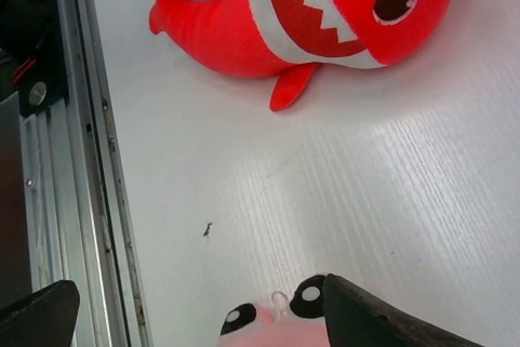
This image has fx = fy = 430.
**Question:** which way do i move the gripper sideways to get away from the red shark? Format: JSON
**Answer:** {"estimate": "left"}

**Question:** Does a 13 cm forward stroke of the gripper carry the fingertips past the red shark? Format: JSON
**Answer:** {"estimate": false}

